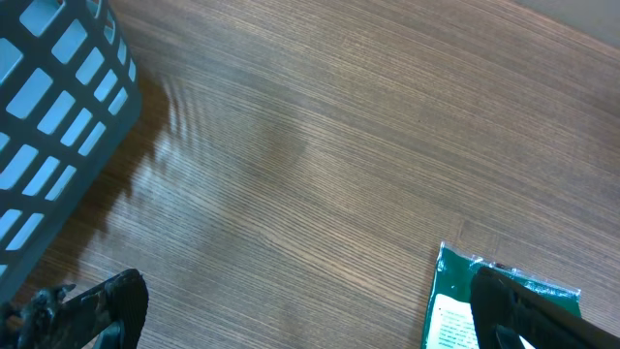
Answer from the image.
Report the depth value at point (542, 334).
7 cm
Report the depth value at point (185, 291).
25 cm
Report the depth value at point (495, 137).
32 cm
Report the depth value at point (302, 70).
32 cm
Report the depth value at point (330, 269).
27 cm
